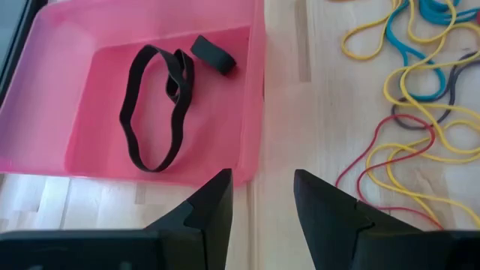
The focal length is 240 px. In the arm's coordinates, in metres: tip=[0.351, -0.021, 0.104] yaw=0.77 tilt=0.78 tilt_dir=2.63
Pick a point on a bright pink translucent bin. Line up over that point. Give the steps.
Bright pink translucent bin: pixel (62, 137)
Where the gripper would land: (287, 204)
Offset right in the image ≈ -0.254 m
Offset up in the image ≈ 0.082 m
Image right, in the arm's axes = (cos(yaw), sin(yaw)) = (cos(0.77), sin(0.77)) = (0.718, 0.696)
Image up, in the arm's axes = (-sin(yaw), cos(yaw)) = (-0.696, 0.718)
Move = offset right · image right + offset up · image up = -0.254 · (0.718, 0.696) + 0.082 · (-0.696, 0.718) = (-0.239, -0.118) m
New position = tip + move = (0.351, -0.021) + (-0.239, -0.118) = (0.112, -0.139) m
Distance to move = √((-0.239)² + (-0.118)²) = 0.267 m
Lined up already (within 0.02 m)? 0.267 ≥ 0.02, so no
